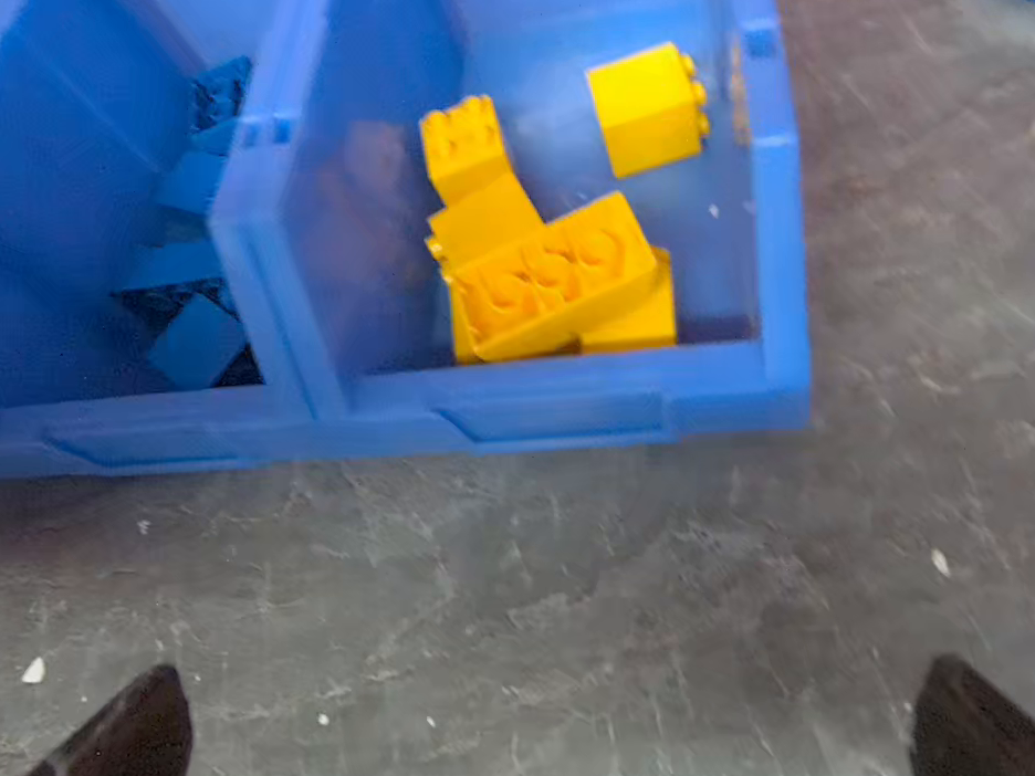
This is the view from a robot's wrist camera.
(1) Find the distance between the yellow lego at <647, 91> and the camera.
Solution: About 30.2 cm.
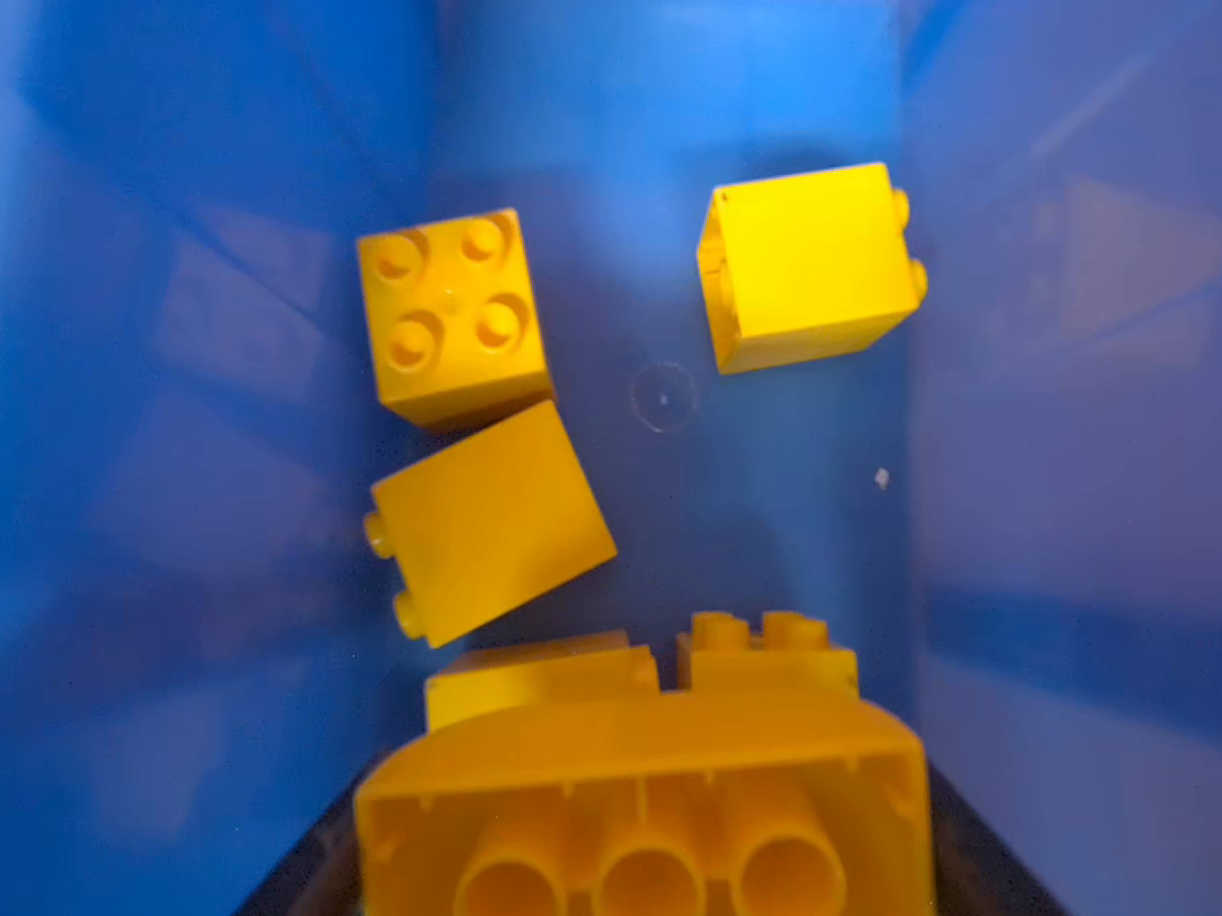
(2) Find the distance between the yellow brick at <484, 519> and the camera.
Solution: About 12.8 cm.
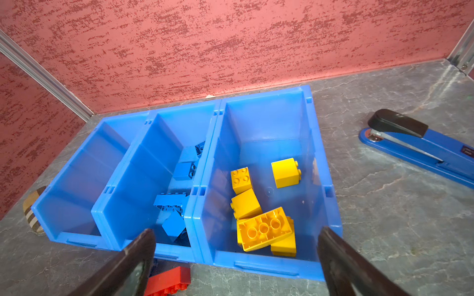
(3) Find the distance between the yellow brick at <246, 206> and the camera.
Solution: About 26.1 cm.
